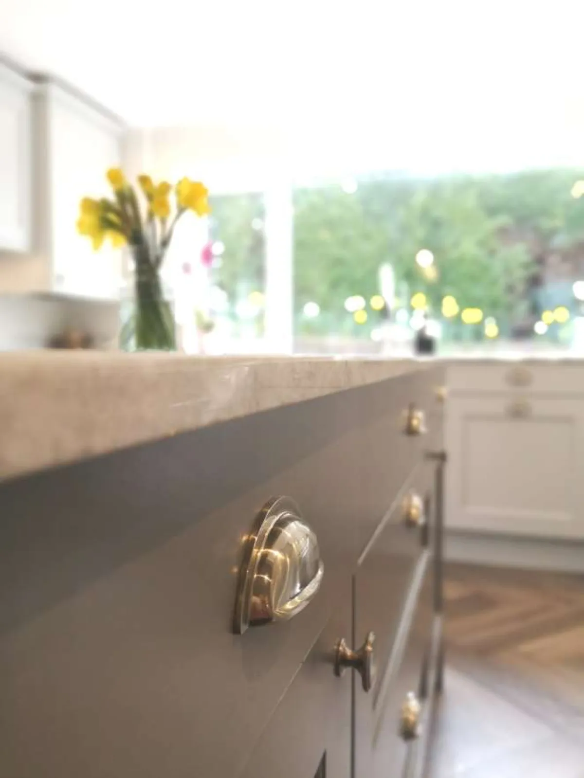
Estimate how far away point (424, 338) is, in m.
3.164
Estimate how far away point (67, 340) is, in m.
3.389
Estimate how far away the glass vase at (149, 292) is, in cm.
111.6
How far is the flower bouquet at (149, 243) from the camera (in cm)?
119.5
